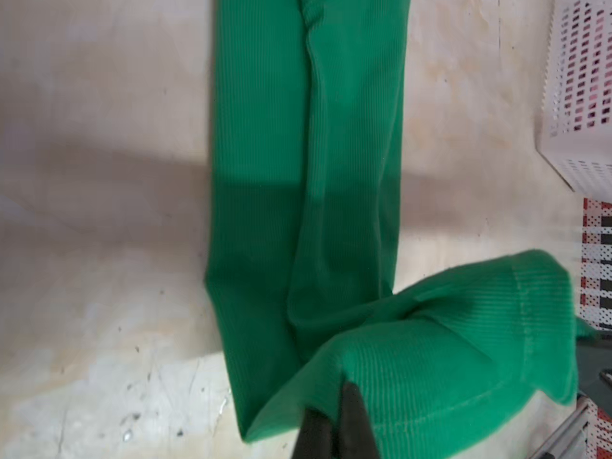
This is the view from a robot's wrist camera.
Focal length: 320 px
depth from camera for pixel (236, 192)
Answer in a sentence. I'd estimate 16.6cm.
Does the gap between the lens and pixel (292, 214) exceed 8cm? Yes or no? yes
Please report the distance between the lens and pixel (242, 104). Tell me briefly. Close to 16.5cm.
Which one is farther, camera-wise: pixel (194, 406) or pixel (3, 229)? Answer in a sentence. Pixel (194, 406) lies farther out.
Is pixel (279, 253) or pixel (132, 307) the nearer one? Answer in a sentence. Pixel (132, 307) is closer to the camera.
